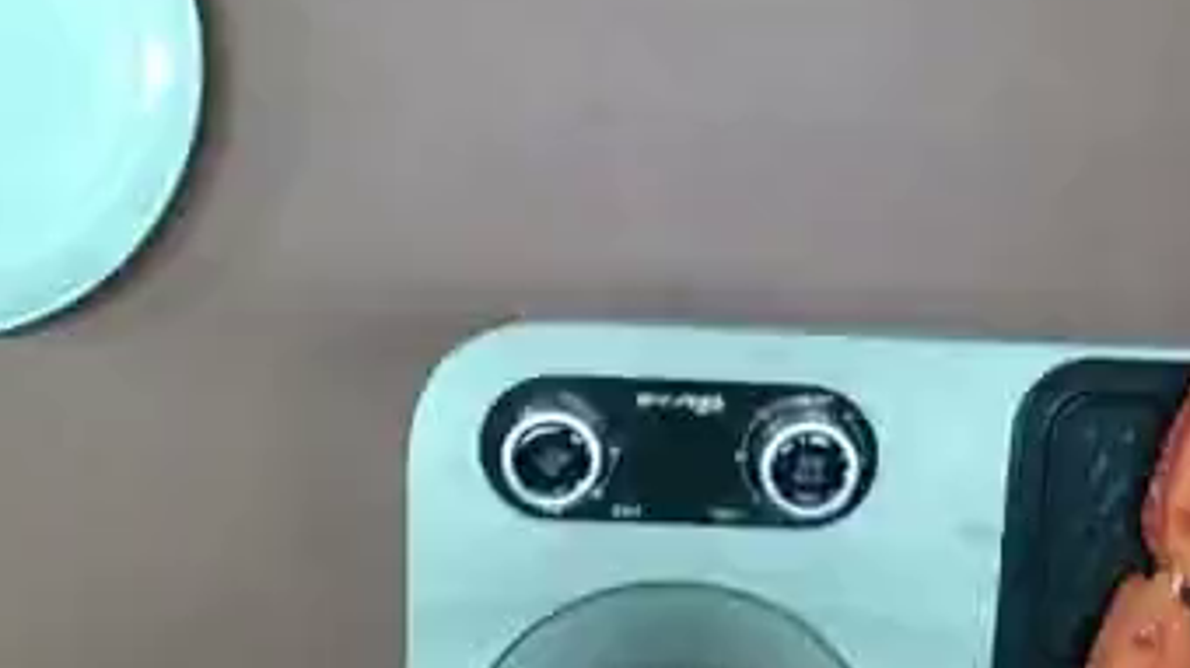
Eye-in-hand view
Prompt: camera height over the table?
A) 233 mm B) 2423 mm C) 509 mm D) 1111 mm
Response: C

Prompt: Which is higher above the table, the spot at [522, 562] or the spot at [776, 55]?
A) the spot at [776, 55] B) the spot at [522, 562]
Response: B

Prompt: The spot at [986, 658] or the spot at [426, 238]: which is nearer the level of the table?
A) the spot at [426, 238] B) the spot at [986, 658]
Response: A

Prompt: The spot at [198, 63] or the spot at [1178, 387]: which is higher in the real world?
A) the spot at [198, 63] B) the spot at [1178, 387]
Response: B

